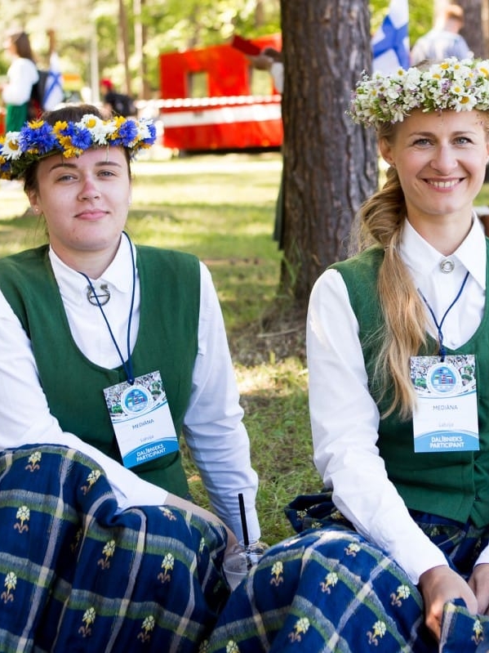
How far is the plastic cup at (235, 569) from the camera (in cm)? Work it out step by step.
Edges: (226, 553), (235, 589)
Actual span ~ 8.3 cm
Span in pixels = sqrt((235 - 226)**2 + (589 - 553)**2) = 37 px
Focal length ~ 1080 px
Depth = focal length * actual span / span in pixels = 1080 * 8.3 / 37 = 242.3 cm
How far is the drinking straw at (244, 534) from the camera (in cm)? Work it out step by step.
Edges: (240, 493), (248, 568)
Actual span ~ 20.2 cm
Span in pixels = sqrt((248 - 240)**2 + (568 - 493)**2) = 75 px
Depth = focal length * actual span / span in pixels = 1080 * 20.2 / 75 = 290.9 cm
